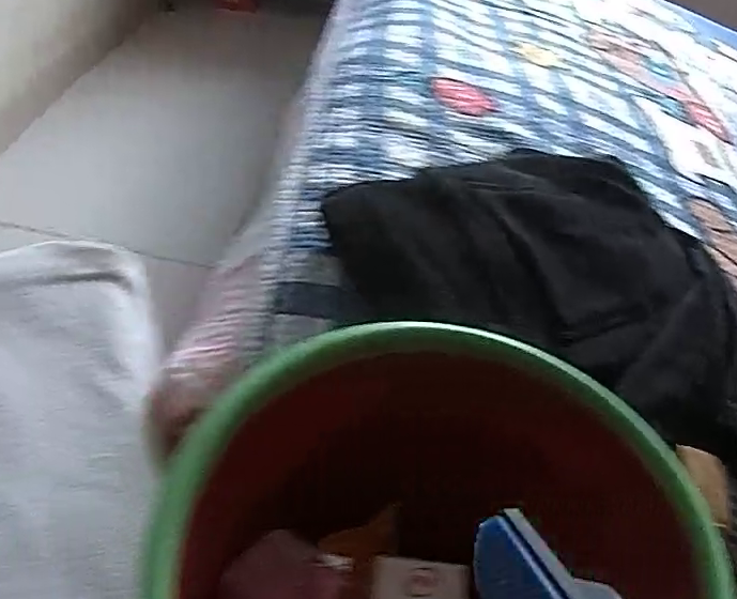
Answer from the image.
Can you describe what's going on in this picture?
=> A round container with a green rim and a reddish-brown inside is in the foreground, holding a few small items, one of them blue. Behind it, a black cloth rests on a surface covered with a blue and white checked fabric. Pale floor tiles and a piece of white fabric can be seen on the left.
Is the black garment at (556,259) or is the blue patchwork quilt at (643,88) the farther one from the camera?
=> The blue patchwork quilt
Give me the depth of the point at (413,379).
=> 32.0 centimeters
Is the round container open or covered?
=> It is open at the top, so you can see inside it.
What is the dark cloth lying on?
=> The dark cloth is lying on a blue and white checked fabric with colourful patterns.
